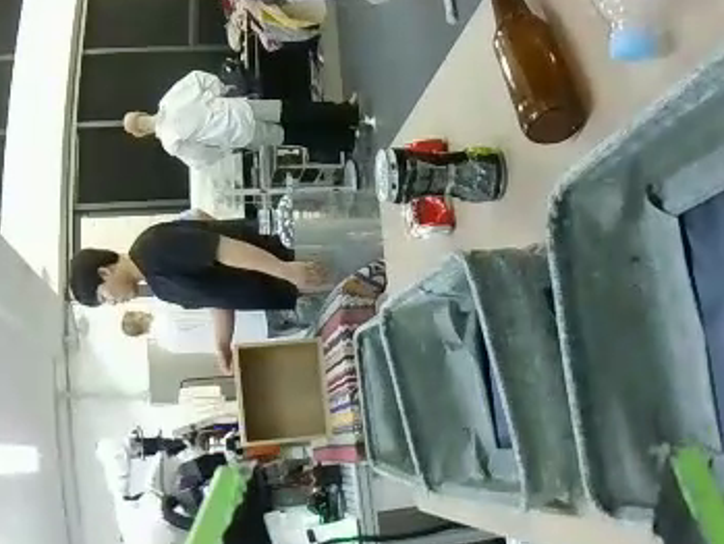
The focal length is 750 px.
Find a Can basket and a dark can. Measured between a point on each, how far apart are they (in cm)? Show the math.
Can basket: pixel (610, 324), depth ≈ 49.3 cm
Dark can: pixel (440, 173), depth ≈ 75.8 cm
Offset in the image plane ≈ 17.4 cm
Depth offset = 75.8 - 49.3 = 26.5 cm
Distance = √(offset in the image plane² + depth offset²) = √(17.4² + 26.5²) = 31.7 cm
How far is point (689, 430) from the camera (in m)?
0.47
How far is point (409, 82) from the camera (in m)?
4.08
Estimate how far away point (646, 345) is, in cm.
49.8
